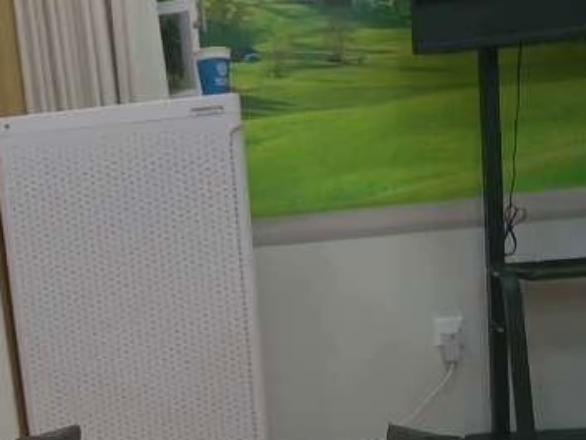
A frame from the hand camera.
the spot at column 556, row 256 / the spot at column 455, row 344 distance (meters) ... 0.37
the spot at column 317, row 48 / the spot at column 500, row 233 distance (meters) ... 0.70
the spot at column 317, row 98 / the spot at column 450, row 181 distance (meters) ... 0.44
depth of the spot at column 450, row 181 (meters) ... 1.91
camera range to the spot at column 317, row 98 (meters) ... 1.88
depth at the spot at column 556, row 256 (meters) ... 1.95
